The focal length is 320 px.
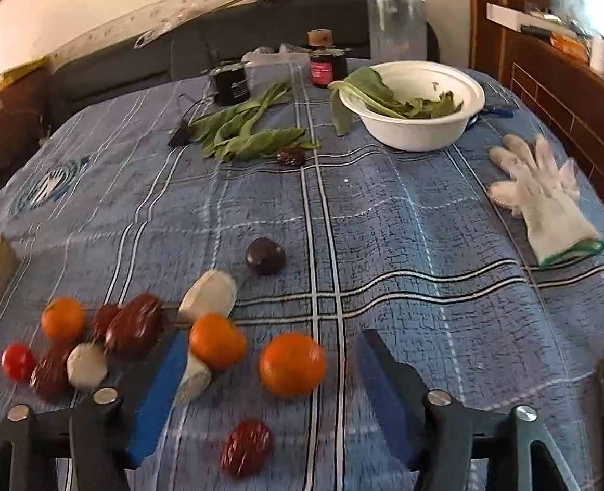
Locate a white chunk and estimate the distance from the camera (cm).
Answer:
[208,297], 17.8 cm

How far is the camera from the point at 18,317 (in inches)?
7.85

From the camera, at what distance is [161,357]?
0.09 metres

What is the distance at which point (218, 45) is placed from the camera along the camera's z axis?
3.470 ft

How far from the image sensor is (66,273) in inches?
9.10

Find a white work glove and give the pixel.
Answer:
(540, 198)

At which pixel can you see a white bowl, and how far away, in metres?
(409, 134), 0.265 metres

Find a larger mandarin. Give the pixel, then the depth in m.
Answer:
(293,364), 0.144 m

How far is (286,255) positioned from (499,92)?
0.42 meters

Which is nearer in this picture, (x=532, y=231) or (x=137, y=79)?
(x=532, y=231)

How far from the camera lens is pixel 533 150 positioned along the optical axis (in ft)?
0.87

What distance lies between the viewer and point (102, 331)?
173 mm

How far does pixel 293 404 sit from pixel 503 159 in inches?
10.89

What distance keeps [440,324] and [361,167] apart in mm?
160

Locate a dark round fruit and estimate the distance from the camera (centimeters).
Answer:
(266, 255), 20.8 centimeters

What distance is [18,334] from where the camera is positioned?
18.7 cm

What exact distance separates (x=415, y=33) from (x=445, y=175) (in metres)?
0.23

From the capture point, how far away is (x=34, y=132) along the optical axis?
1.16 meters

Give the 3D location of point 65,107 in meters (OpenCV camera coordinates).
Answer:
(-1.196, -0.728, 1.198)

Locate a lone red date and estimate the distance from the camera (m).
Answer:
[246,449], 0.124 m

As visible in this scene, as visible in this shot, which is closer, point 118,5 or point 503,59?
point 503,59

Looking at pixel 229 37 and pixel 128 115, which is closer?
pixel 128 115

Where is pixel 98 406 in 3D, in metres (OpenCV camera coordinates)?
(-0.051, 0.041, 0.061)
